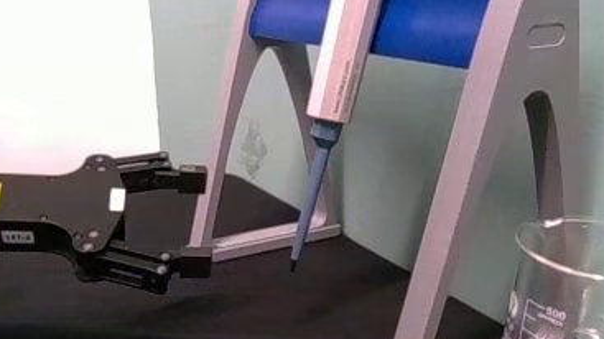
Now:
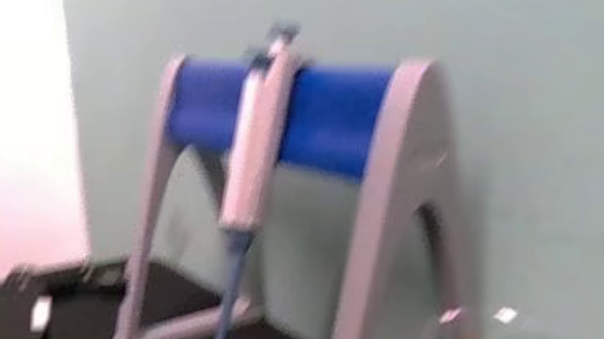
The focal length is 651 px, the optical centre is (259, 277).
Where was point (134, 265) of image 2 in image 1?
[210, 173]
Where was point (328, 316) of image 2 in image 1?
[413, 228]
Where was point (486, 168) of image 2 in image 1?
out of view
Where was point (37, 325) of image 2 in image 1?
[113, 208]
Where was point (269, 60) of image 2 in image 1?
out of view
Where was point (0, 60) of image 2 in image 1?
out of view
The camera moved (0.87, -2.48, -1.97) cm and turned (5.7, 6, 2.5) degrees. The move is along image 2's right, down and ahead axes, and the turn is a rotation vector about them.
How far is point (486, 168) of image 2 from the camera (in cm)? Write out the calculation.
Same point in image 1: out of view, so can't triangulate
Estimated depth: about 44.1 cm
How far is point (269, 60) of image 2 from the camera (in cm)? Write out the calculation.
Same point in image 1: out of view, so can't triangulate
Estimated depth: about 42.4 cm
